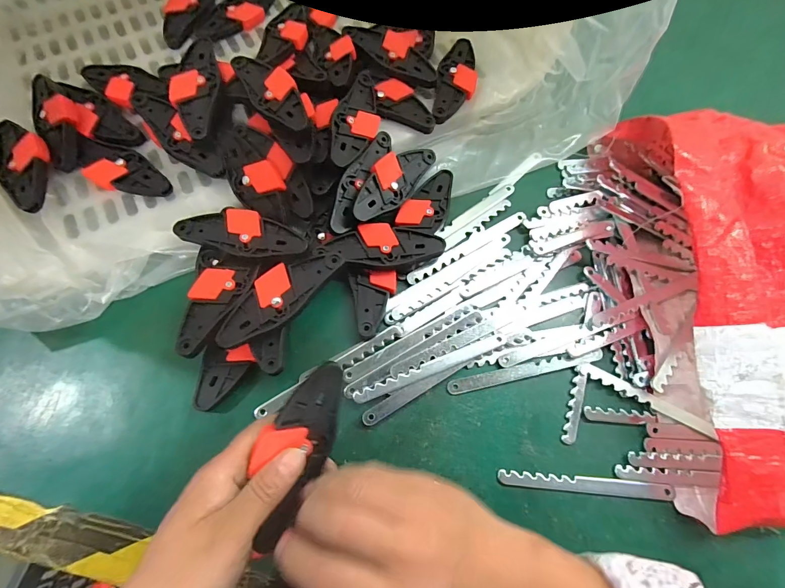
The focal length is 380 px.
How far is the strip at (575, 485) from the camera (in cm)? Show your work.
Edges: (497, 477), (674, 493)
Real span ≈ 15.2 cm
Span in pixels = √((674 − 497)² + (493 − 477)²) = 178 px
Distance = focal length × real span / span in pixels = 380 × 15.2 / 178 = 32.4 cm
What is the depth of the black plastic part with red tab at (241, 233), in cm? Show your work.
Edges: (178, 220), (305, 251)
Real span ≈ 12.1 cm
Span in pixels = √((305 − 178)² + (251 − 220)²) = 131 px
Distance = focal length × real span / span in pixels = 380 × 12.1 / 131 = 35.1 cm
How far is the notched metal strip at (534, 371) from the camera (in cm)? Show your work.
Edges: (446, 389), (602, 353)
Real span ≈ 14.9 cm
Span in pixels = √((602 − 446)² + (389 − 353)²) = 160 px
Distance = focal length × real span / span in pixels = 380 × 14.9 / 160 = 35.4 cm
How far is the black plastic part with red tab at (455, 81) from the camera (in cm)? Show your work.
Edges: (458, 39), (447, 120)
Real span ≈ 9.6 cm
Span in pixels = √((458 − 447)² + (120 − 39)²) = 82 px
Distance = focal length × real span / span in pixels = 380 × 9.6 / 82 = 44.5 cm
